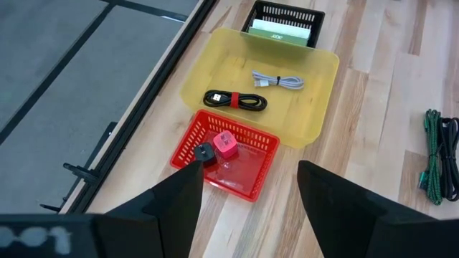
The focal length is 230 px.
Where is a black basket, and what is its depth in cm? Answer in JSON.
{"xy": [285, 14], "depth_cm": 52.3}
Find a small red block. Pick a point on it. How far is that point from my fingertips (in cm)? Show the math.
Where the fingertips would meet: pixel (252, 172), depth ≈ 11.0 cm
Small red block: pixel (224, 144), depth ≈ 40.1 cm
Forward = object depth - fingertip depth = 40.1 - 11.0 = 29.1 cm
Right of the fingertips ≈ -2.2 cm
Down from the fingertips ≈ 0.3 cm
Distance = √(forward² + right² + down²) = √(29.1² + (-2.2)² + 0.3²) = 29.2 cm
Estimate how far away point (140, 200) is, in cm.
6.7
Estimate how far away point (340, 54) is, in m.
0.513
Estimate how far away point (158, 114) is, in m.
0.483
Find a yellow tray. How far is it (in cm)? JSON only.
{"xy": [315, 68], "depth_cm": 47.6}
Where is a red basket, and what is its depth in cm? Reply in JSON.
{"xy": [252, 182], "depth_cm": 40.9}
